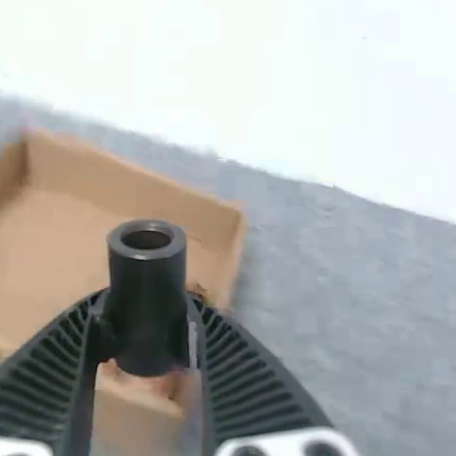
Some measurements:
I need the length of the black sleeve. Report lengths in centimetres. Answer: Around 3.8 centimetres.
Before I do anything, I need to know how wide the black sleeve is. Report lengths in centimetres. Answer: Around 1.9 centimetres.
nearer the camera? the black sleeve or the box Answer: The black sleeve.
